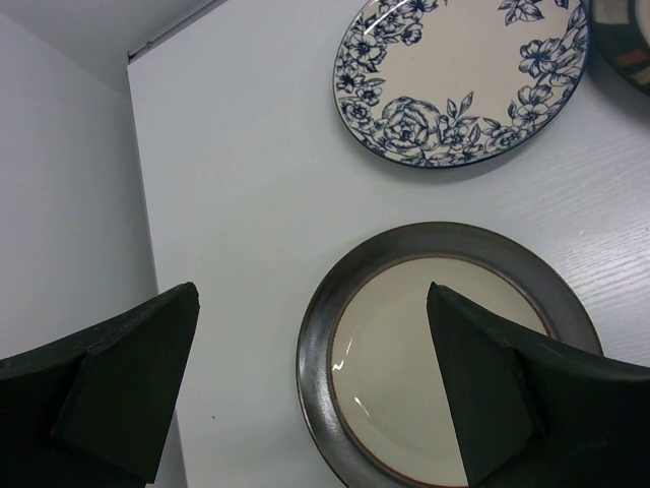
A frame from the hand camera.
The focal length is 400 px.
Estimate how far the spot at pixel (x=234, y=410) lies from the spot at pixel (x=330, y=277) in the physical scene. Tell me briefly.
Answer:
Straight line: 16.1cm.
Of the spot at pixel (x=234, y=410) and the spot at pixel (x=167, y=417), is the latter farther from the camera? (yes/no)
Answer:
No
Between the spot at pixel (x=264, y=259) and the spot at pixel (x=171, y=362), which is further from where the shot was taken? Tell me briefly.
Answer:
The spot at pixel (x=264, y=259) is further.
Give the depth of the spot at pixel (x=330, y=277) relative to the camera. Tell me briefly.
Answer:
33.9cm, roughly.
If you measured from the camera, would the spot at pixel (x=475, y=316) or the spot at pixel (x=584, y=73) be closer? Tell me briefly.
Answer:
Pretty sure it's the spot at pixel (x=475, y=316).
